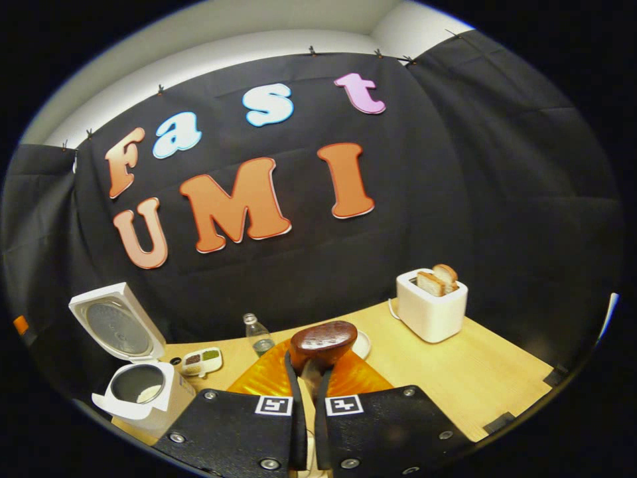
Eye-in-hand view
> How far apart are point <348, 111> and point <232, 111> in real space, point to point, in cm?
approx 46.6 centimetres
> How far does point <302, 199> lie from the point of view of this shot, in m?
The camera is 0.756 metres from point <302, 199>.
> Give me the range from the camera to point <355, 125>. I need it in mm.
The depth is 738 millimetres.
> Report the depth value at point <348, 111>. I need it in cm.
Approximately 72.4 centimetres.
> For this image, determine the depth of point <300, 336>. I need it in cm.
The depth is 9.9 centimetres.
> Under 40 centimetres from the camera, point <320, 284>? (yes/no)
no
